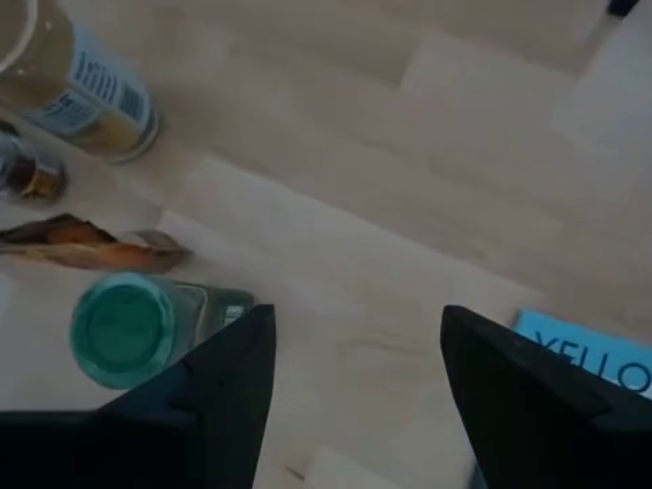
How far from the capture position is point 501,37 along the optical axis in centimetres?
27.3

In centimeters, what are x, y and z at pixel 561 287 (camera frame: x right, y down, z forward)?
(13.1, 2.4, 24.8)

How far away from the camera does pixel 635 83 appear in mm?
259

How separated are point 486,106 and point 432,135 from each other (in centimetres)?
3.7

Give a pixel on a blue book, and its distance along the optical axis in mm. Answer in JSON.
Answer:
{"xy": [640, 381], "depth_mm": 227}

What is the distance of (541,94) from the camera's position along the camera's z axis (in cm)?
26.5

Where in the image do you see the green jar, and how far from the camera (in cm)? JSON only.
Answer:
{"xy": [131, 326], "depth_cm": 17.6}

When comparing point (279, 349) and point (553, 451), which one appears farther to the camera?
point (279, 349)

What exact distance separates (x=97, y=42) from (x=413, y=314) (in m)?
0.227

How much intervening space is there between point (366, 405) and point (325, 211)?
0.117 meters

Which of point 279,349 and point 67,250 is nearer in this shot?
point 67,250

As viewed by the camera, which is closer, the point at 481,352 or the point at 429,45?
the point at 481,352

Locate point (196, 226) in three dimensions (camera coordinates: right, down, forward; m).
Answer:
(-0.083, -0.012, 0.281)

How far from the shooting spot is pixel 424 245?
0.261 metres

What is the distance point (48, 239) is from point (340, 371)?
165 millimetres

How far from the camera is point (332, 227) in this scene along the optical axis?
270mm

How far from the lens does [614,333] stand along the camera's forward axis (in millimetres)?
241

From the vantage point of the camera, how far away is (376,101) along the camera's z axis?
0.278 metres

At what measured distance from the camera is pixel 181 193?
0.938 ft
